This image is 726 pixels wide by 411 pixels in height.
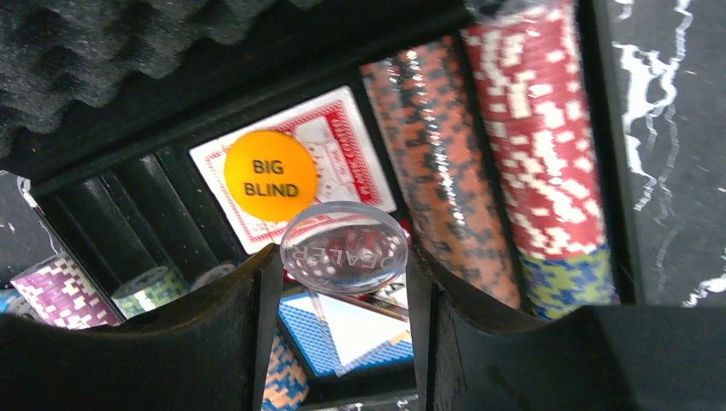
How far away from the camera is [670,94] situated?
0.174m

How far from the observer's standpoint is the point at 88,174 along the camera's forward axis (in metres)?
0.185

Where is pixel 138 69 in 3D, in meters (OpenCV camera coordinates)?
(-0.092, -0.057, 0.151)

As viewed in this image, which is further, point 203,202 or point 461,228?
point 203,202

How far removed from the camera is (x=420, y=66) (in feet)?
0.462

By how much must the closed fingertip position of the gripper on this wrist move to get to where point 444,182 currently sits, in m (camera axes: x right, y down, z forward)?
(0.042, -0.029, 0.008)

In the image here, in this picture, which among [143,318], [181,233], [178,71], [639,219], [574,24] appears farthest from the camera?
[181,233]

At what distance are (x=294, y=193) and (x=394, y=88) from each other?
7.5cm

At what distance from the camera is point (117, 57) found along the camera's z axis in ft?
0.456

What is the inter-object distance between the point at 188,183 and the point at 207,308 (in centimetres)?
15.4

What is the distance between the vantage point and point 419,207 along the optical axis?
168 mm

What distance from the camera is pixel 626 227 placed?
0.546 feet

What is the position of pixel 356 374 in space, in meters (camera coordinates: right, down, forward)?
(-0.005, 0.108, 0.242)

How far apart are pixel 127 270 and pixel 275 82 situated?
0.553 ft

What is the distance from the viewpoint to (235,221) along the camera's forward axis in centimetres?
20.4

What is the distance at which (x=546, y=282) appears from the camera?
175mm

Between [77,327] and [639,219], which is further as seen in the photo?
[77,327]

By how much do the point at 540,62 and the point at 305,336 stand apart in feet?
0.632

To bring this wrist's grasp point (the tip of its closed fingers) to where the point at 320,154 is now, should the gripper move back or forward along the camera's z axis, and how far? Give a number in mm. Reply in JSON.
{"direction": "forward", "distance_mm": 32}

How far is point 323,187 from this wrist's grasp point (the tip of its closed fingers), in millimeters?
50

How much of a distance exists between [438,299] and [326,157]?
4.25 inches

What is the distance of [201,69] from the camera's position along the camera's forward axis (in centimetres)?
15.6

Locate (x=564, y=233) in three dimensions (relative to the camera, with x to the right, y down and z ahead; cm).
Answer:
(8.7, 1.0, 15.9)

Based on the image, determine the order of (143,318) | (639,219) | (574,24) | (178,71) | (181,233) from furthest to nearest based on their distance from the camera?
(181,233) → (639,219) → (178,71) → (574,24) → (143,318)

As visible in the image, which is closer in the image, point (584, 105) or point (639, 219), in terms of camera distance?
point (584, 105)

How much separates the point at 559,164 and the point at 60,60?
189mm

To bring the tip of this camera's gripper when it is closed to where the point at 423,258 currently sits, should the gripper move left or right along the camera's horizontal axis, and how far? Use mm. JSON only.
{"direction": "right", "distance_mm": 28}
